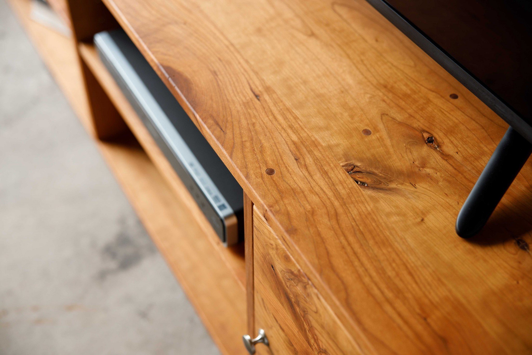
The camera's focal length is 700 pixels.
Depth check: which is nearer the camera, the silver and black soundbar at (175, 135) or point (184, 49)?
point (184, 49)

Looking at this photo, would you say point (192, 85) is nearer to the camera than point (462, 293)?
no

Camera distance of point (428, 201)?
about 67.2 cm

distance from point (192, 85) to point (462, 293)?
about 34.4 cm

